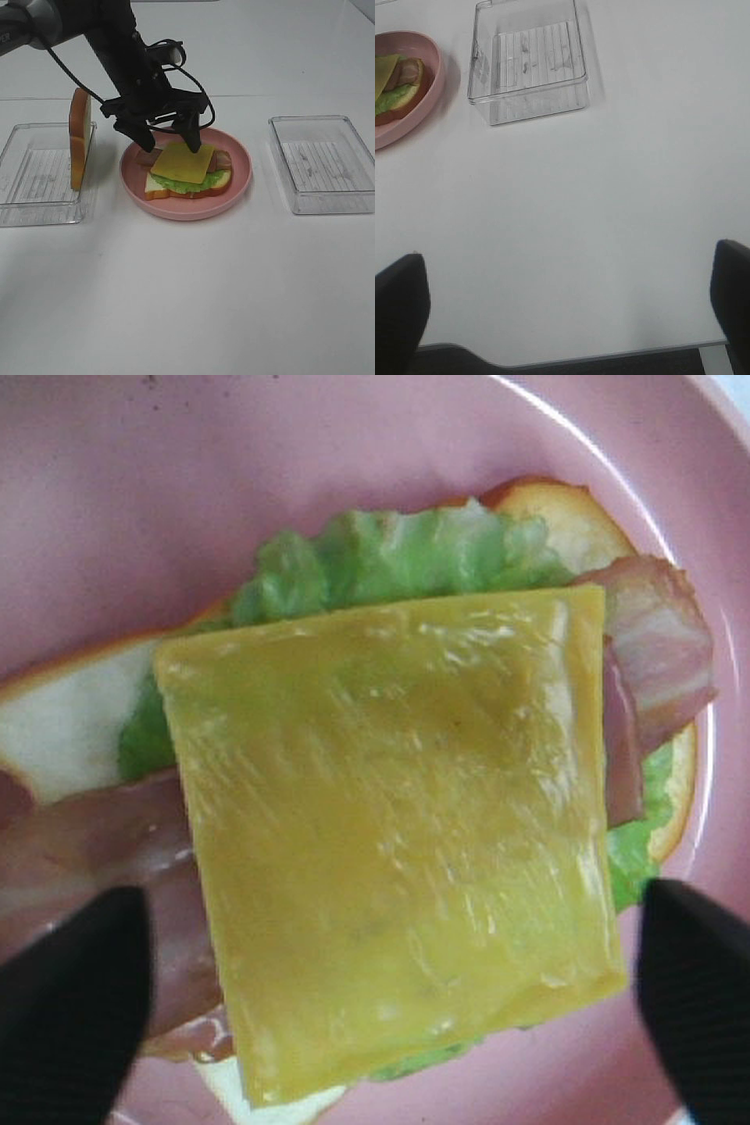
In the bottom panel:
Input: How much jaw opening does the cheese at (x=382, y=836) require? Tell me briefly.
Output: 71 millimeters or so.
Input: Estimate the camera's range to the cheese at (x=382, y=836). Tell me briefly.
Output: Close to 133 millimeters.
